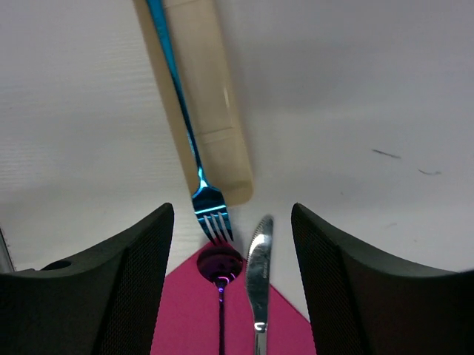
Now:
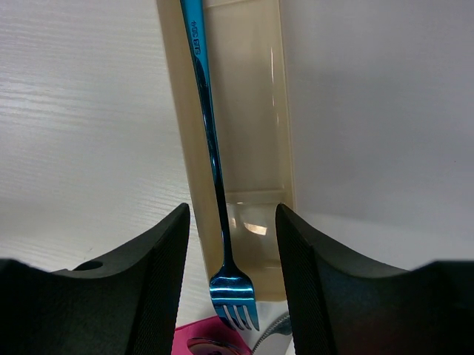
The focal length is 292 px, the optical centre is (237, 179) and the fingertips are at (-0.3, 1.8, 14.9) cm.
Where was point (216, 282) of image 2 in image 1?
[196, 198]
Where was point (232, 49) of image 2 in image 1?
[186, 38]
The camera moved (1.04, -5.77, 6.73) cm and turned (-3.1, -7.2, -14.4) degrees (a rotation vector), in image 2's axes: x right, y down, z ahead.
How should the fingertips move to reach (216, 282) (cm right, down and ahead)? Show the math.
Match in image 1: (196, 198)
Lens distortion: small
Without the rotation = (196, 198) rotated by (3.1, 7.2, 14.4) degrees = (231, 176)
Disparity in y = 176 - 282 = -106 px
Pixels from centre = 176 - 179 = -3 px
Depth = (focal length * move down - pixels from centre * move ahead) / disparity = (292 * (-5.77) - (-3) * 6.73) / (-106) = (-1684.84 - (-20.19)) / (-106) = -1664.65 / (-106) = 15.7 cm
Right of the camera = (x - centre x) * depth / focal length = (216 - 237) * 15.7 / 292 = -1.1 cm
Down from the camera = (y - centre y) * depth / focal length = (282 - 179) * 15.7 / 292 = 5.5 cm
From the fingertips = (right, down, depth) - fingertips = (-1.1, 5.5, 15.7) - (-0.3, 1.8, 14.9) = (-0.8, 3.7, 0.8) cm
Between the fingers? no
